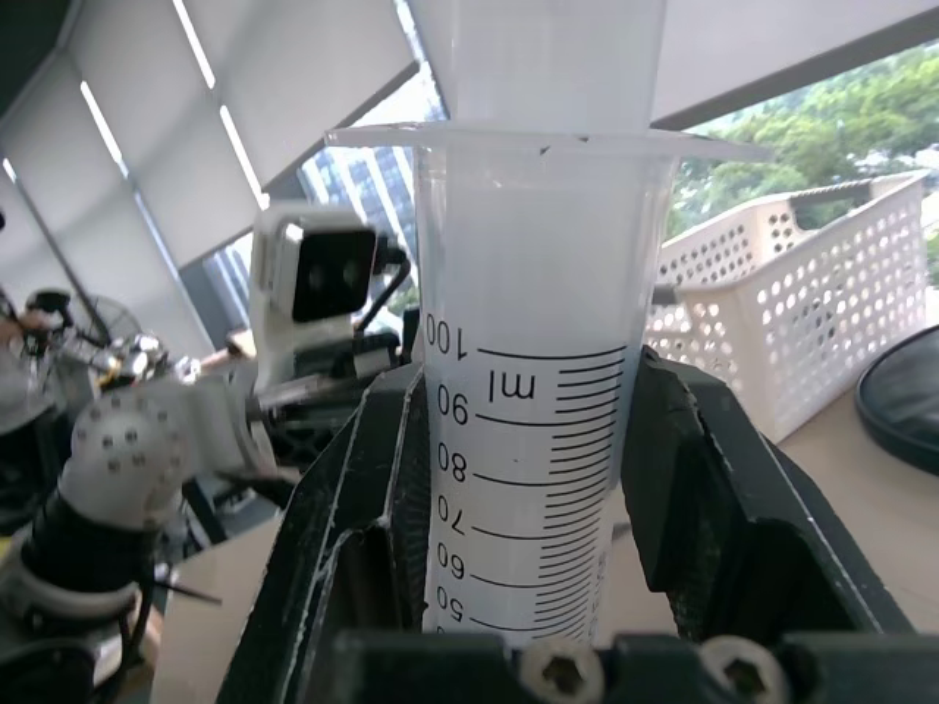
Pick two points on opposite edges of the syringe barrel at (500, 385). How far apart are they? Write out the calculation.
Actual span ≈ 3.1 cm
Opposite edges: (426, 374), (628, 406)
Span in the image = √((628 - 426)² + (406 - 374)²) = 205 px
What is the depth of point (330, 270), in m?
0.231
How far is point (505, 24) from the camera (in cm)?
7.2
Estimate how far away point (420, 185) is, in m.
0.081
